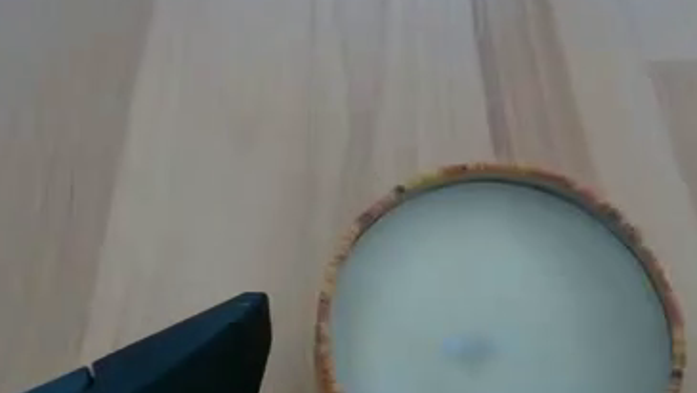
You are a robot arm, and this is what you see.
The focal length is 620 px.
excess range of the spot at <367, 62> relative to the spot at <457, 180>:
6.8 cm
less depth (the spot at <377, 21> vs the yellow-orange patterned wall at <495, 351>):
the yellow-orange patterned wall at <495, 351>
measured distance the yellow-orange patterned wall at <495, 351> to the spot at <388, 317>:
1.9 cm
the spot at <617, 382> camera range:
9.2 cm
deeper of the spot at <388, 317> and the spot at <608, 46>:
the spot at <608, 46>
